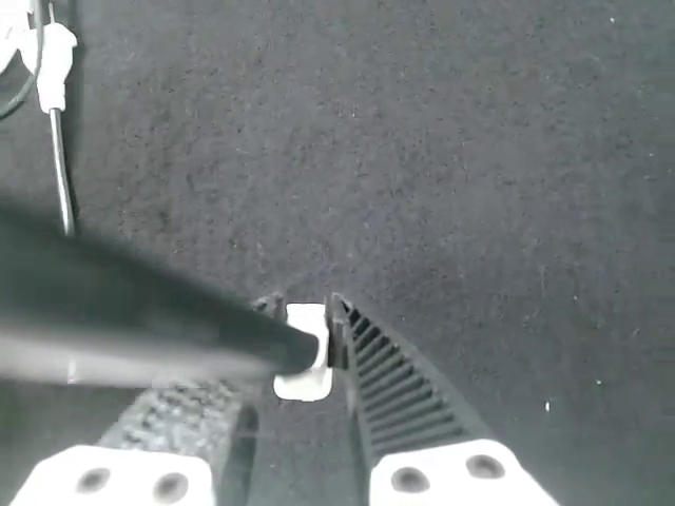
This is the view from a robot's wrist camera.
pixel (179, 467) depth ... 7.6 centimetres
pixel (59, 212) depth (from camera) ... 20.3 centimetres
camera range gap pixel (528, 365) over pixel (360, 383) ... 6.5 centimetres
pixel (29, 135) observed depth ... 21.4 centimetres
